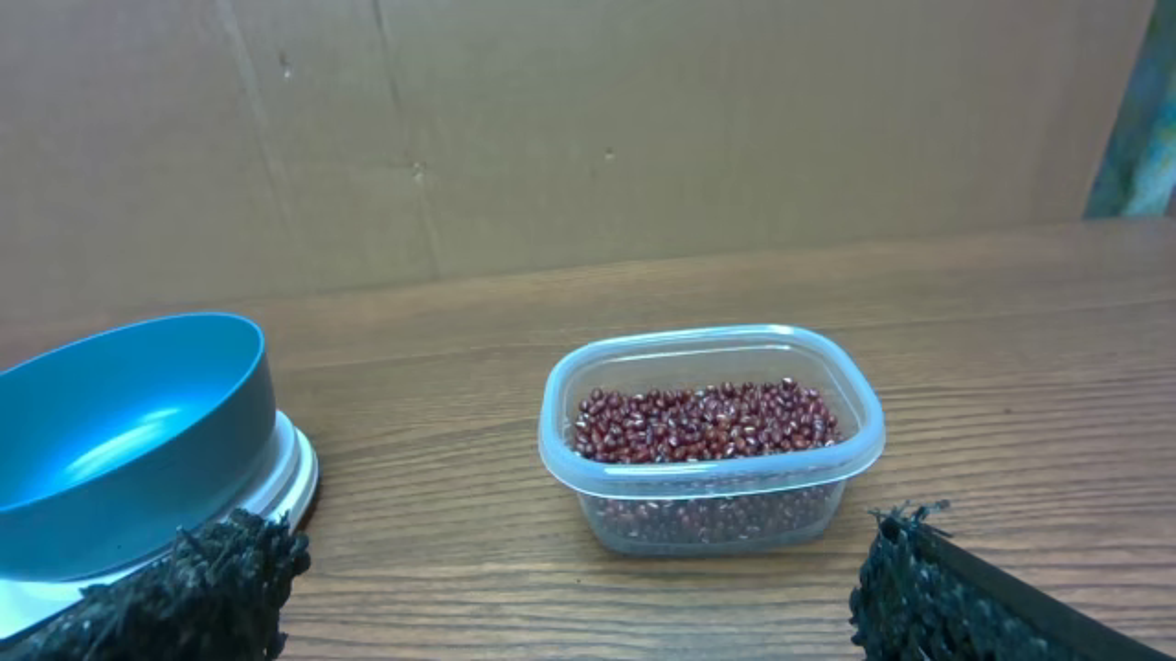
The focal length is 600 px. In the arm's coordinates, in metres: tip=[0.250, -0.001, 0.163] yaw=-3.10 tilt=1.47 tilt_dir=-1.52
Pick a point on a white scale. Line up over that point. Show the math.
White scale: pixel (280, 492)
Where the gripper would land: below the picture
Error right in the picture ≈ -0.187 m
Error up in the picture ≈ 0.175 m
Picture right, in the arm's axes = (cos(yaw), sin(yaw)) = (cos(-3.10), sin(-3.10)) = (-0.999, -0.042)
Picture up, in the arm's axes = (-sin(yaw), cos(yaw)) = (0.042, -0.999)
Move = error right × picture right + error up × picture up = -0.187 × (-0.999, -0.042) + 0.175 × (0.042, -0.999) = (0.194, -0.167) m
New position = tip + move = (0.250, -0.001) + (0.194, -0.167) = (0.444, -0.168) m
Distance to move = √(0.194² + (-0.167)²) = 0.256 m
Lined up to begin with (within 0.02 m)? 0.256 ≥ 0.02, so no
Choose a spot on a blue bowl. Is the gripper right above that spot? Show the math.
Blue bowl: pixel (136, 412)
Where the gripper would land: below the picture
Error right in the picture ≈ -0.294 m
Error up in the picture ≈ 0.226 m
Picture right, in the arm's axes = (cos(yaw), sin(yaw)) = (cos(-3.10), sin(-3.10)) = (-0.999, -0.042)
Picture up, in the arm's axes = (-sin(yaw), cos(yaw)) = (0.042, -0.999)
Move = error right × picture right + error up × picture up = -0.294 × (-0.999, -0.042) + 0.226 × (0.042, -0.999) = (0.303, -0.213) m
New position = tip + move = (0.250, -0.001) + (0.303, -0.213) = (0.553, -0.214) m
Distance to move = √(0.303² + (-0.213)²) = 0.370 m
Lined up (within 0.02 m)? 0.370 ≥ 0.02, so no
